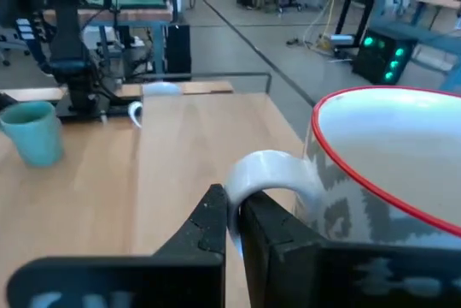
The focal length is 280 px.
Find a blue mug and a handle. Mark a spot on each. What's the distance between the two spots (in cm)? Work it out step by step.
Blue mug: at (37, 128), depth ≈ 47.1 cm
Handle: at (268, 169), depth ≈ 9.3 cm
Gap across the image ≈ 30.0 cm
Depth gap = 47.1 - 9.3 = 37.8 cm
Distance = √(gap across the image² + depth gap²) = √(30.0² + 37.8²) = 48.3 cm
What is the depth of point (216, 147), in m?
0.326
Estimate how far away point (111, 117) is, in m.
0.670
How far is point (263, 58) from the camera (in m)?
3.267
